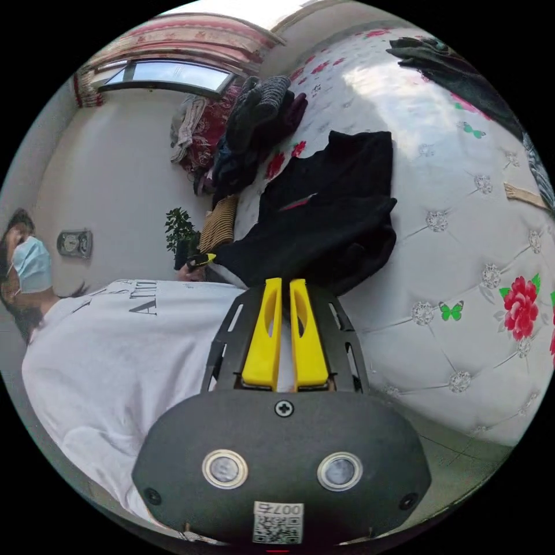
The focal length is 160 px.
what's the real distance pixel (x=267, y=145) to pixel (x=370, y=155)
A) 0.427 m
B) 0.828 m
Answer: B
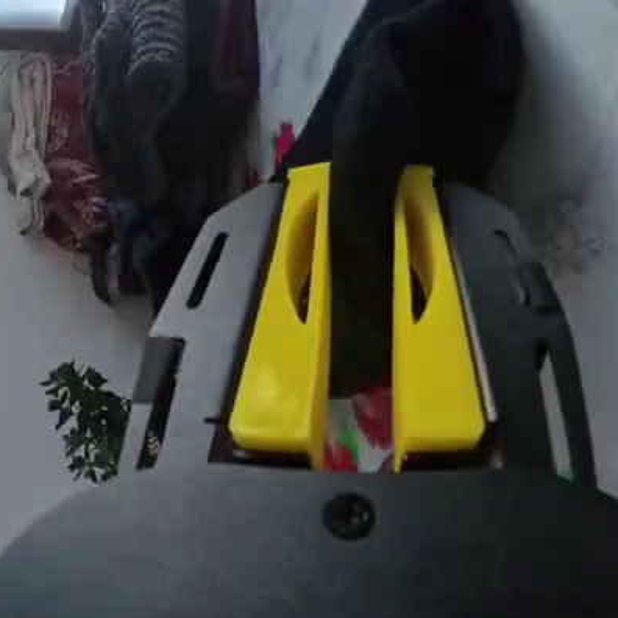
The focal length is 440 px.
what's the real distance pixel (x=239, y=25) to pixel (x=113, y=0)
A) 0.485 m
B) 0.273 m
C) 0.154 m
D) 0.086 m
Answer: B
